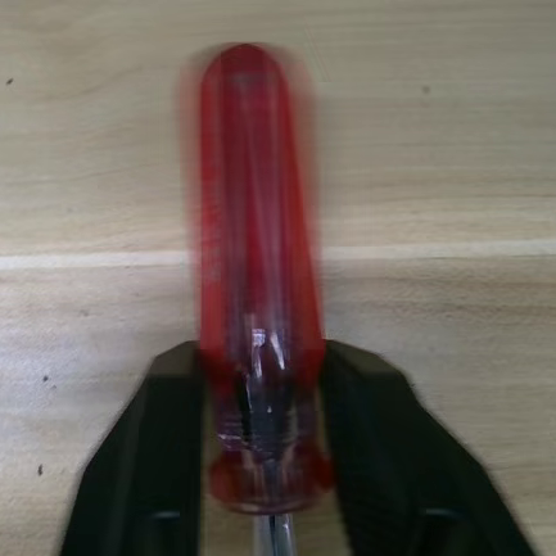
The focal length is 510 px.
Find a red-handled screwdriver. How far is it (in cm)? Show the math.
Location: (257, 283)
Opposite edges: (201, 331), (319, 326)
Span in the image = sqrt((319 - 201)^2 + (331 - 326)^2) = 118 px
Physical span ≈ 2.2 cm
Distance = focal length * physical span / span in the image = 510 * 2.2 / 118 = 9.5 cm
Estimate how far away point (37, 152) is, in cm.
11.5
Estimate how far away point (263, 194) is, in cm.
9.3
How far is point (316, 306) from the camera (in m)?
0.099
